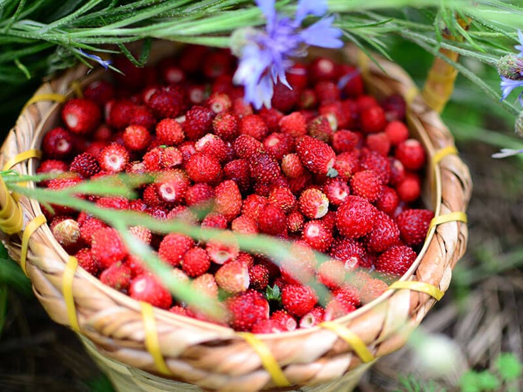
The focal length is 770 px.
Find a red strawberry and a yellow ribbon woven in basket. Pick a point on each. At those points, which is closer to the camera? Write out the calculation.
Red strawberry: pixel (395, 260), depth ≈ 28.5 cm
Yellow ribbon woven in basket: pixel (69, 292), depth ≈ 25.0 cm
Comparison: 25.0 < 28.5
Answer: yellow ribbon woven in basket
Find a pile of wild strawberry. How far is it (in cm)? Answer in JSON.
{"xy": [244, 186], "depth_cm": 29.2}
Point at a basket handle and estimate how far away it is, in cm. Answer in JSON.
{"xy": [442, 74], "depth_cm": 32.2}
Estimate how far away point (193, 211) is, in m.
0.28
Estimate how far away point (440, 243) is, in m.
0.28
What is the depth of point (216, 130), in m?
0.30
